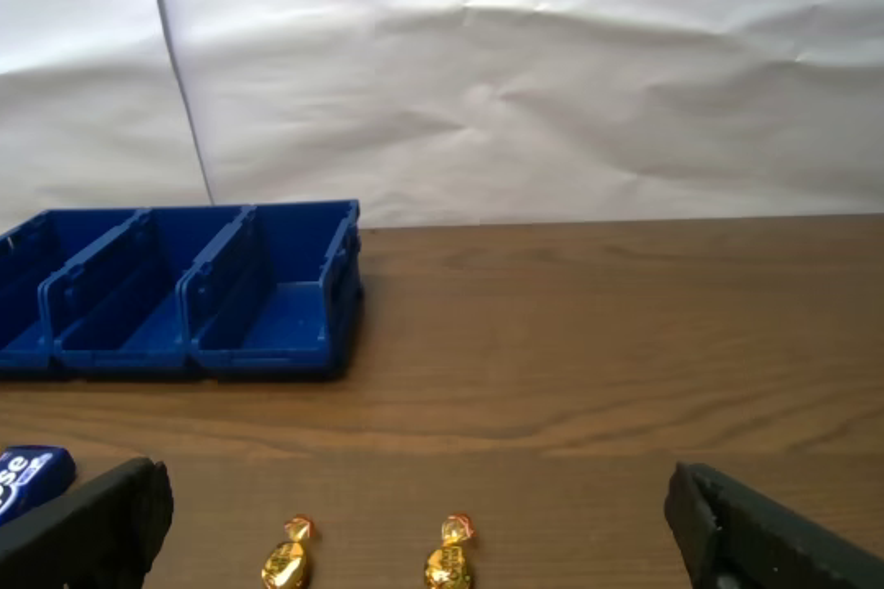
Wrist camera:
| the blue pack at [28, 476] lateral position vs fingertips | Left by 220 millimetres |
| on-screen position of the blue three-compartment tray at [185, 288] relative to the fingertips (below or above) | Above |
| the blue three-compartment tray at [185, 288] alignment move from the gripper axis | Left by 165 millimetres; down by 90 millimetres |
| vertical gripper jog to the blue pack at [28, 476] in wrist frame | Down by 150 millimetres |
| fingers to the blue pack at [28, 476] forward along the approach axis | 133 millimetres |
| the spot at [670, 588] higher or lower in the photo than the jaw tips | Lower |
